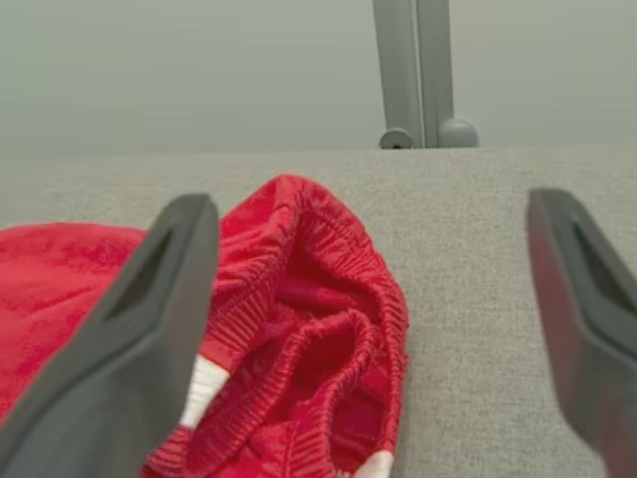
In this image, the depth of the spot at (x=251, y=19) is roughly 0.67 m.
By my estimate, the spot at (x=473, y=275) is 0.34 m from the camera.
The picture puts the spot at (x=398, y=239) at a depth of 0.37 m.
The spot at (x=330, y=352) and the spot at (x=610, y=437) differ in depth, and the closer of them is the spot at (x=610, y=437).
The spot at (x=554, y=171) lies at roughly 0.42 m from the camera.
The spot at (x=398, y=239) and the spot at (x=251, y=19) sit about 0.37 m from each other.
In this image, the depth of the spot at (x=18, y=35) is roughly 0.74 m.
